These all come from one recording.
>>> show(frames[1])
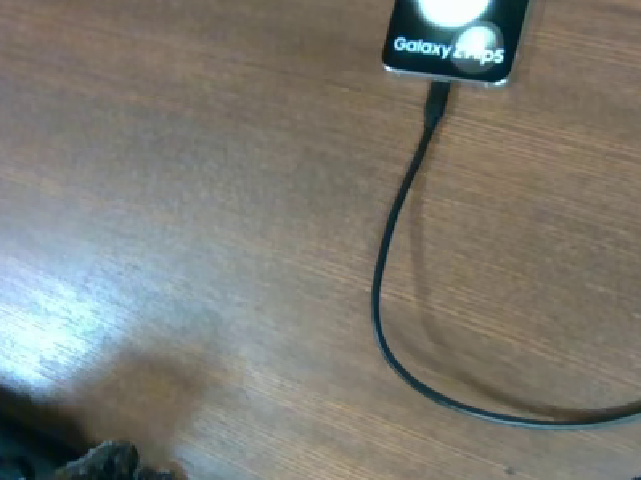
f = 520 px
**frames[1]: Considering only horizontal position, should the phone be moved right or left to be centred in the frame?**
Left

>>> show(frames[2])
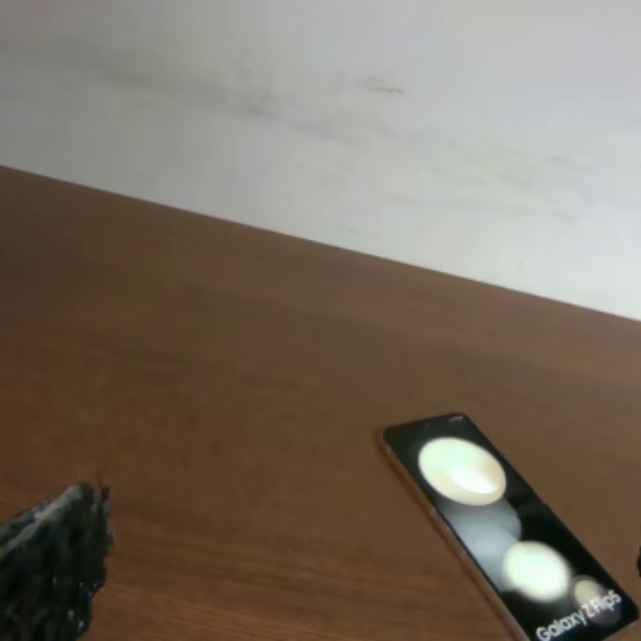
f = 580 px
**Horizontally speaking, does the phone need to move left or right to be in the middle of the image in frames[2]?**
Left

